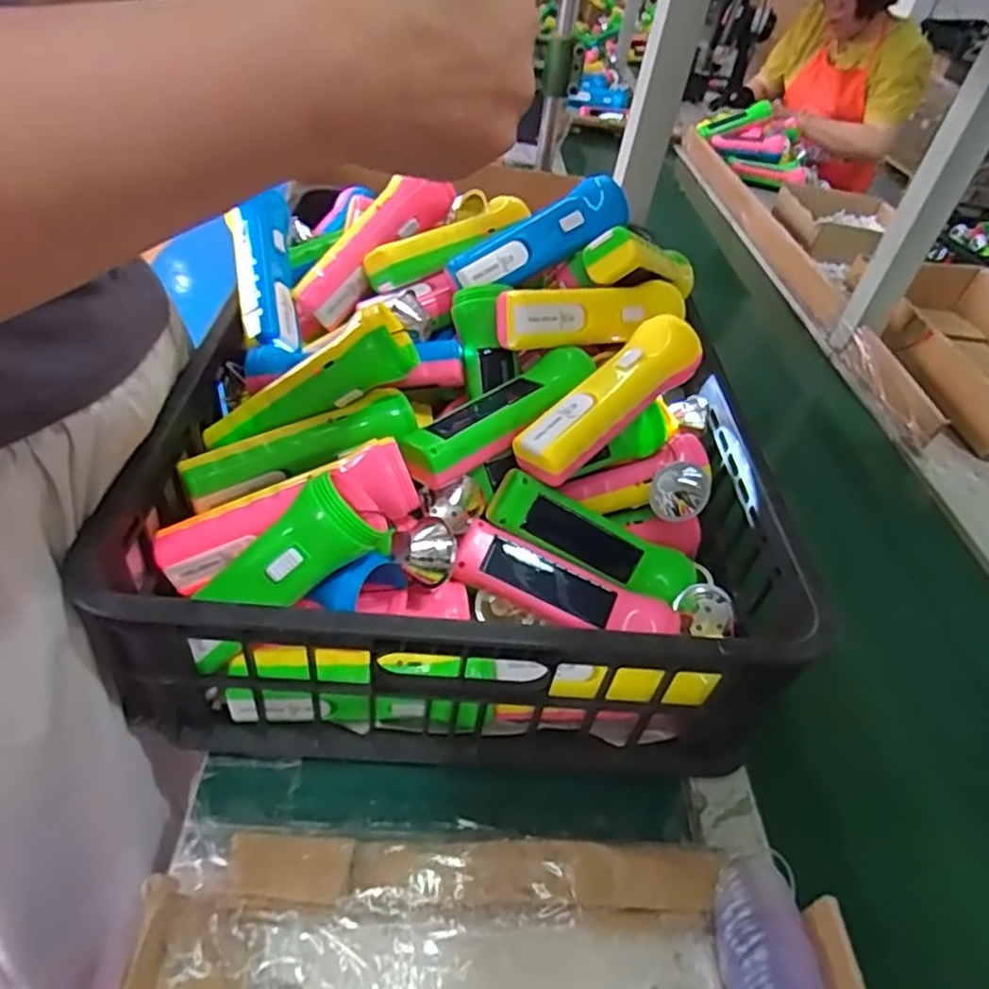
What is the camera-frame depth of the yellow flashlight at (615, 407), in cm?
47.1
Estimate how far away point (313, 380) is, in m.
0.436
